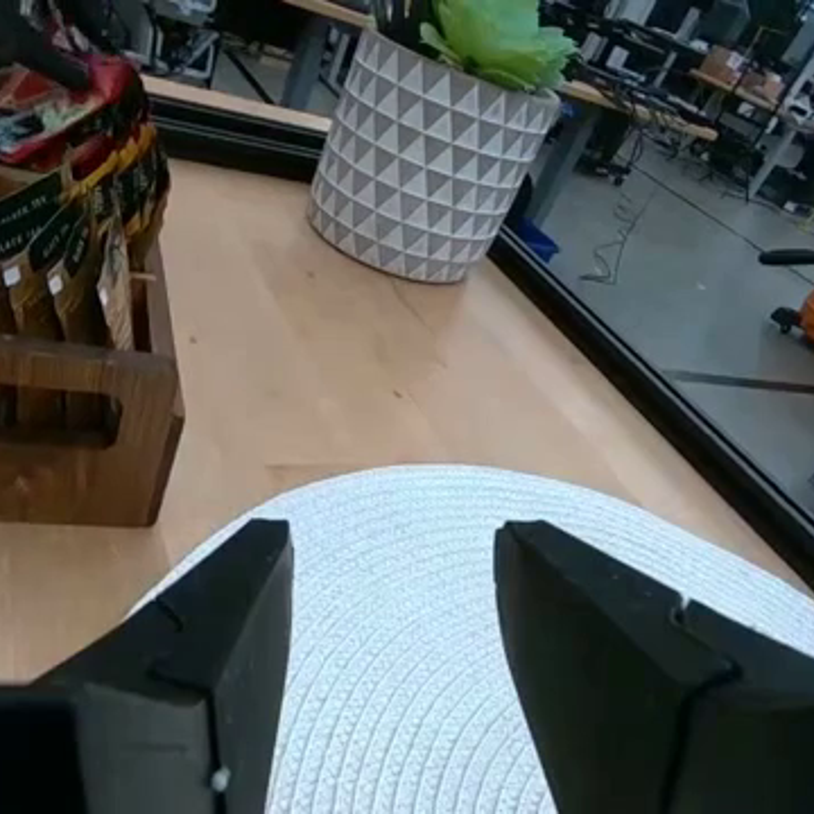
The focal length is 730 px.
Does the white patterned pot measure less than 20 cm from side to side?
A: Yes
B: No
A
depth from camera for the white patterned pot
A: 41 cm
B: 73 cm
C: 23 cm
A
